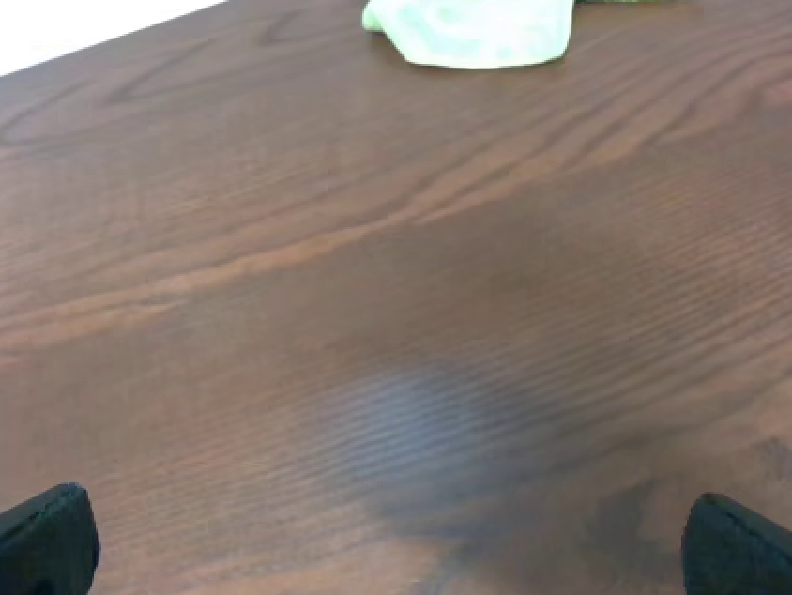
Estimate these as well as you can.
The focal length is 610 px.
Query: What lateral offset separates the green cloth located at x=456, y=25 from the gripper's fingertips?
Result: right: 51 millimeters
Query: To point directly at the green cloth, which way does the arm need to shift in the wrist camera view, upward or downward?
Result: up
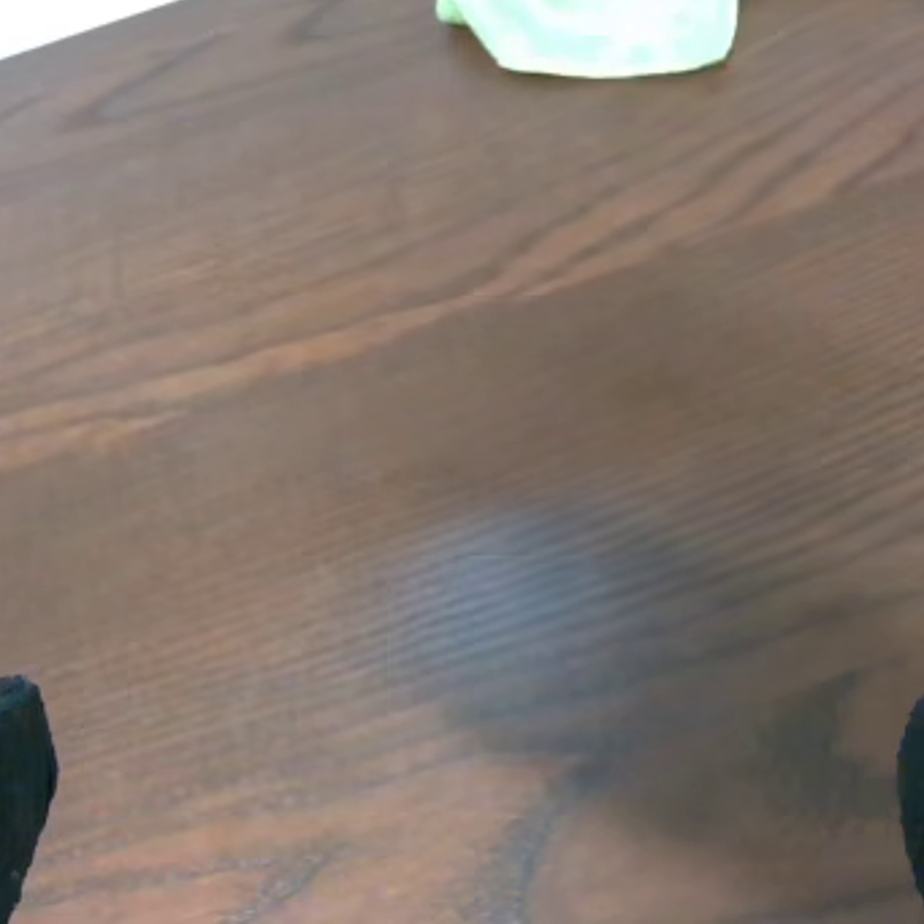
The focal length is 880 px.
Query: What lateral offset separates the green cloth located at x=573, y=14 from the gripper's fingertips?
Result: right: 51 millimeters
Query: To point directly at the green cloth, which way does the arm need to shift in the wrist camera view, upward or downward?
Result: up
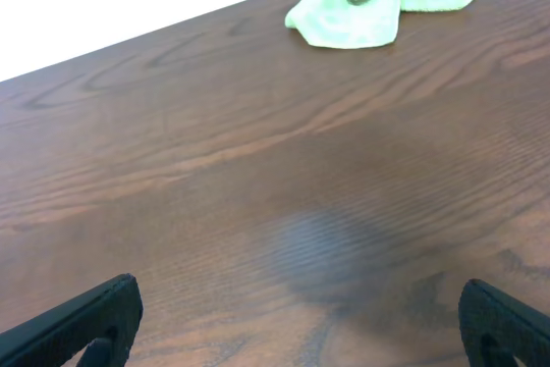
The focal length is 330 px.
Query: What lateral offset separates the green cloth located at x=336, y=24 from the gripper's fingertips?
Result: right: 51 millimeters
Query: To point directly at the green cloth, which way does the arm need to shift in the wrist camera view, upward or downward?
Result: up
